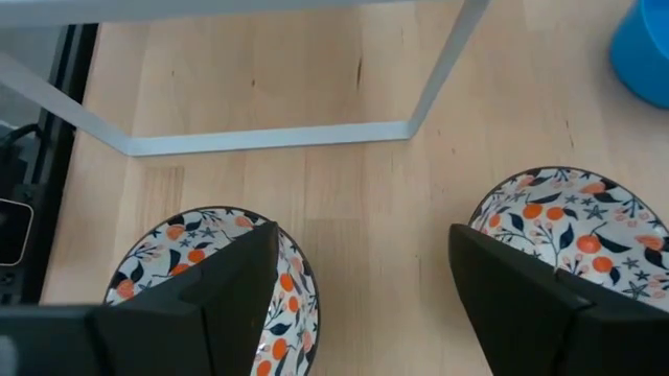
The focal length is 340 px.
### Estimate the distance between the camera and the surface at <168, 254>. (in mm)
209 mm.

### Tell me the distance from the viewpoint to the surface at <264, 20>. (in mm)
321 mm.

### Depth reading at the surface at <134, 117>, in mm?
288 mm.

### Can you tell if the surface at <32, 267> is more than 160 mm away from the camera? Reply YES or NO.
YES.

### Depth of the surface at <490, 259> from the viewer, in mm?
83 mm.

